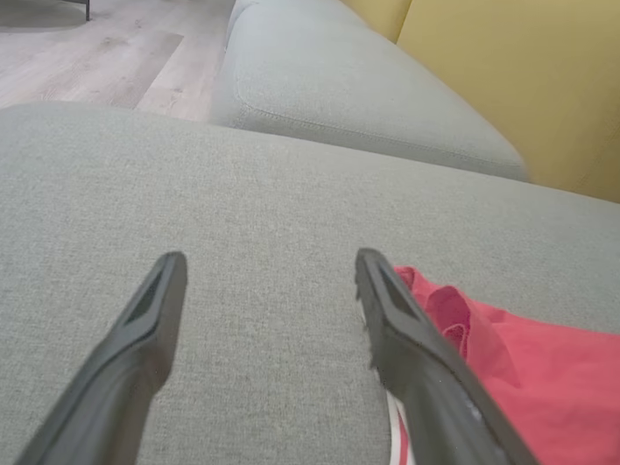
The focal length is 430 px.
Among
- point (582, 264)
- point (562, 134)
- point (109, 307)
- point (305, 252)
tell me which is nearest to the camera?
point (109, 307)

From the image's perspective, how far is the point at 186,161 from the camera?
14.73 inches

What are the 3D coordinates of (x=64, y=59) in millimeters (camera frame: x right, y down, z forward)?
(-904, -637, 1439)

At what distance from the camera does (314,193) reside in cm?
37.4

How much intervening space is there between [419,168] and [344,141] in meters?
0.216

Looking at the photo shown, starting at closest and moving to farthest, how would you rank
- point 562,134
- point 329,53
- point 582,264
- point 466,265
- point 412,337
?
point 412,337 < point 466,265 < point 582,264 < point 562,134 < point 329,53

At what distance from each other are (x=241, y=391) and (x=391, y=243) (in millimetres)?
173

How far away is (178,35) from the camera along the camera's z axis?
6.633 ft

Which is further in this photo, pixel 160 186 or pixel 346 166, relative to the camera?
pixel 346 166

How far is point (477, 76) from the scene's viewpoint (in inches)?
40.64

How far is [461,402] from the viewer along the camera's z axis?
7.0 cm

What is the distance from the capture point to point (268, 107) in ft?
2.180

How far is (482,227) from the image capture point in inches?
15.83

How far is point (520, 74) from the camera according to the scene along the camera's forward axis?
89.4 cm

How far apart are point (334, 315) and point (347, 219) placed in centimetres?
10.6

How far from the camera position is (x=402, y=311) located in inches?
3.43

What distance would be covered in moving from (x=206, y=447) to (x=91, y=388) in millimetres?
148

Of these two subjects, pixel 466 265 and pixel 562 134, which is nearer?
pixel 466 265

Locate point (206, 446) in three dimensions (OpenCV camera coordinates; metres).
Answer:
(-0.047, 0.095, 0.195)

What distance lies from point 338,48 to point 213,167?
0.729 m

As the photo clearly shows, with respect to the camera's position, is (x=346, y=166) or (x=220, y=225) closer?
(x=220, y=225)

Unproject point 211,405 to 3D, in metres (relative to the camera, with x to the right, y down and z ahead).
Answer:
(-0.047, 0.082, 0.207)

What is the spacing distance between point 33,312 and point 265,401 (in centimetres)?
13.1
